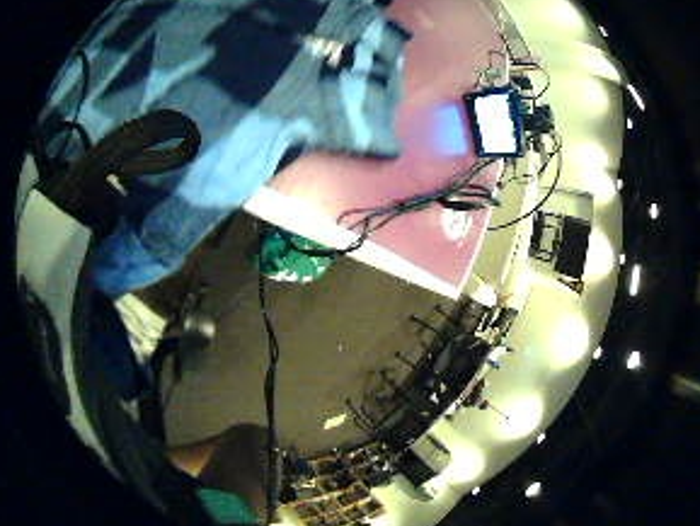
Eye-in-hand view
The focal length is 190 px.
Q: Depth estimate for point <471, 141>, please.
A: 26.7 cm from the camera.
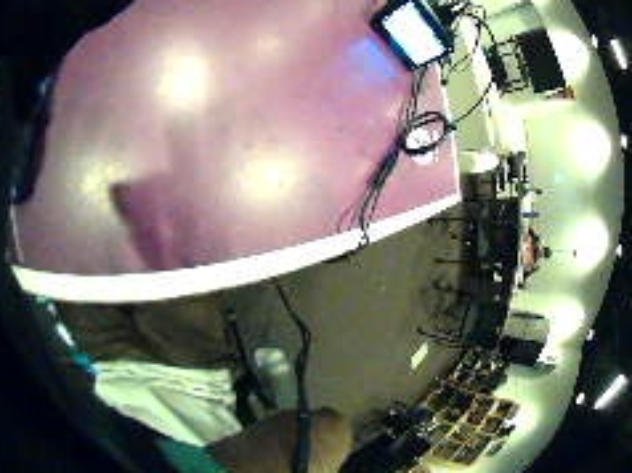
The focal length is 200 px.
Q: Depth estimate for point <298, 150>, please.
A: 19.1 cm from the camera.
